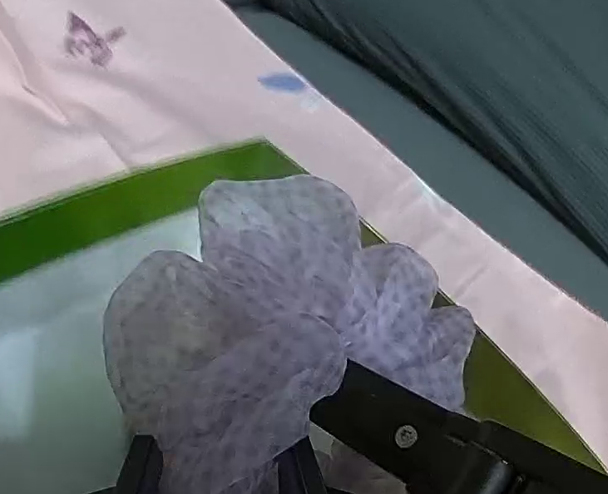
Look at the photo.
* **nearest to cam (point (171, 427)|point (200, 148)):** point (171, 427)
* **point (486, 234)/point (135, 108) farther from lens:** point (486, 234)
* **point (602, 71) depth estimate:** 46.7 cm
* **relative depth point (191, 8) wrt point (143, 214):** 22.2 cm
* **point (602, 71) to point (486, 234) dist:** 26.2 cm
